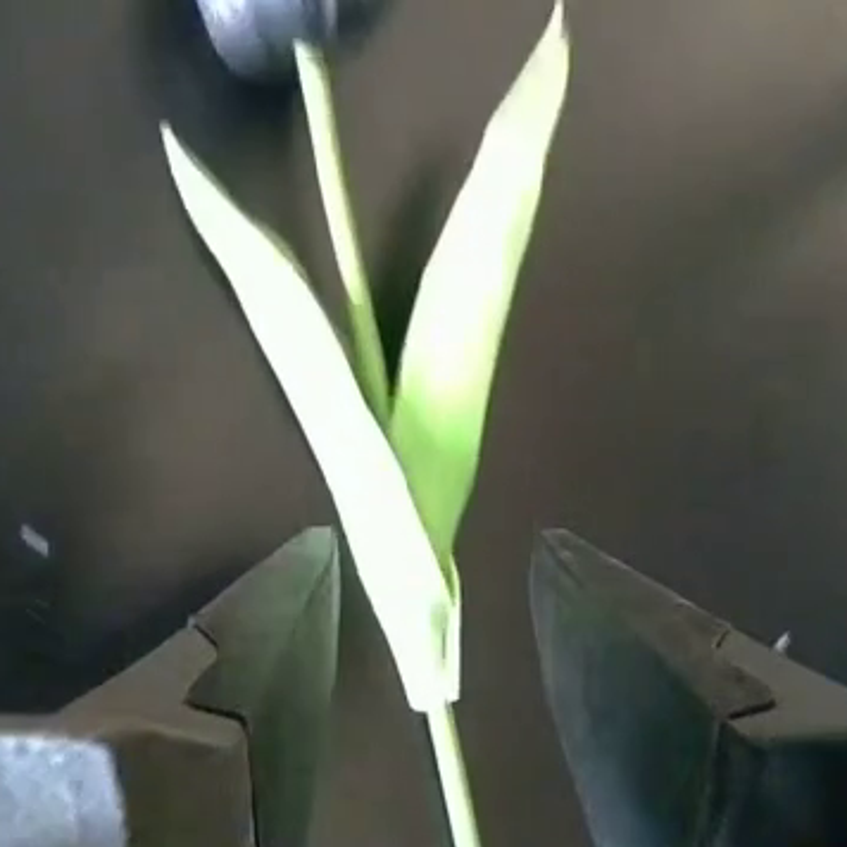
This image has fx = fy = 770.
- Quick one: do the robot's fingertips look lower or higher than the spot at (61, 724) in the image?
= higher
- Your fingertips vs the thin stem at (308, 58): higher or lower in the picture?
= lower
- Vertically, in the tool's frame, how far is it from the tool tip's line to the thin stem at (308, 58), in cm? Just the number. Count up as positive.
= +6.9
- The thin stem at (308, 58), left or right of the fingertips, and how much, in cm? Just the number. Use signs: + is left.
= +2.0
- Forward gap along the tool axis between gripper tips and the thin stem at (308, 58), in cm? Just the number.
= 3.1
